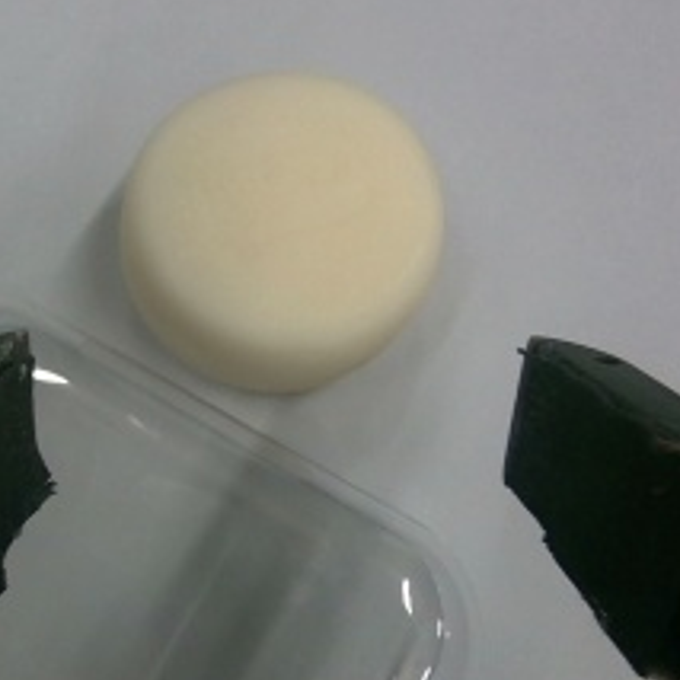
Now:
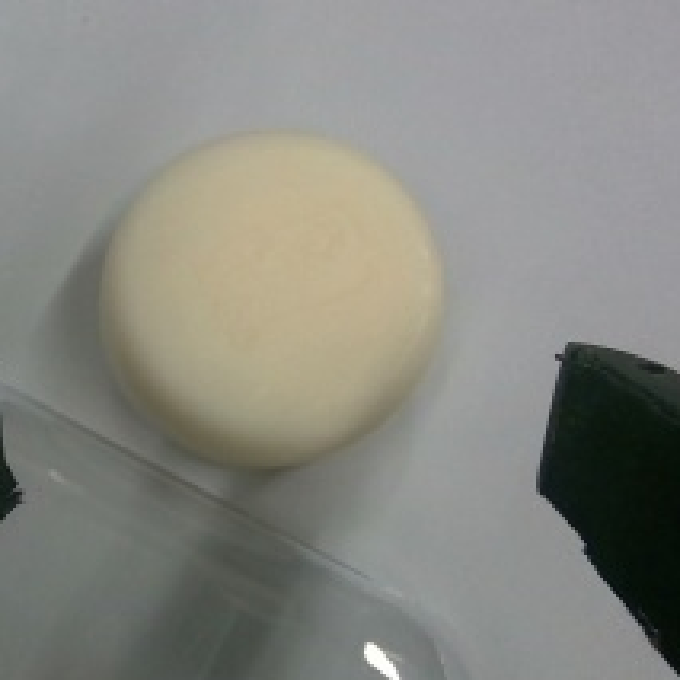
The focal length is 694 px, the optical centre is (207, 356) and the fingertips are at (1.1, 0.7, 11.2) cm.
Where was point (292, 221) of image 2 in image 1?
[302, 151]
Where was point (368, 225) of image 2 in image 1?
[373, 156]
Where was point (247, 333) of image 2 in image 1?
[256, 248]
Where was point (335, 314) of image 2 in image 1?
[339, 235]
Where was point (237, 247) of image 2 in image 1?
[251, 171]
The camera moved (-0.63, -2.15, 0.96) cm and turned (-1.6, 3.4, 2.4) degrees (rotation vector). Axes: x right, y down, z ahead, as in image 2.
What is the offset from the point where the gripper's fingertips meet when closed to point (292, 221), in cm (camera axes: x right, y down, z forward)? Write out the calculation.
Same point in image 1: (302, 151)
Lens distortion: small
Without the rotation = (302, 151) rotated by (1.6, -3.4, -2.4) degrees = (252, 128)
Disparity in y = 128 − 221 = -93 px
Pixels from centre = 128 − 356 = -228 px
Depth = (focal length × move down − pixels from centre × move ahead) ÷ disparity = (694 × (-2.15) − (-228) × 0.96) ÷ (-93) = (-1492.1 − (-218.88)) ÷ (-93) = -1273.22 ÷ (-93) = 13.7 cm
Right of the camera = (x − centre x) × depth ÷ focal length = (292 − 207) × 13.7 ÷ 694 = 1.7 cm
Down from the camera = (y − centre y) × depth ÷ focal length = (221 − 356) × 13.7 ÷ 694 = -2.7 cm
Offset = (right, down, depth) − fingertips = (1.7, -2.7, 13.7) − (1.1, 0.7, 11.2) = (0.6, -3.4, 2.5) cm
Between the fingers? no
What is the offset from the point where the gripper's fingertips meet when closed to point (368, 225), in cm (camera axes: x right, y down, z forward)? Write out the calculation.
Same point in image 1: (373, 156)
Lens distortion: small
Without the rotation = (373, 156) rotated by (1.6, -3.4, -2.4) degrees = (322, 131)
Disparity in y = 131 − 225 = -94 px
Pixels from centre = 131 − 356 = -225 px
Depth = (focal length × move down − pixels from centre × move ahead) ÷ disparity = (694 × (-2.15) − (-225) × 0.96) ÷ (-94) = (-1492.1 − (-216)) ÷ (-94) = -1276.1 ÷ (-94) = 13.6 cm
Right of the camera = (x − centre x) × depth ÷ focal length = (368 − 207) × 13.6 ÷ 694 = 3.2 cm
Down from the camera = (y − centre y) × depth ÷ focal length = (225 − 356) × 13.6 ÷ 694 = -2.6 cm
Offset = (right, down, depth) − fingertips = (3.2, -2.6, 13.6) − (1.1, 0.7, 11.2) = (2.1, -3.3, 2.4) cm
Between the fingers? no
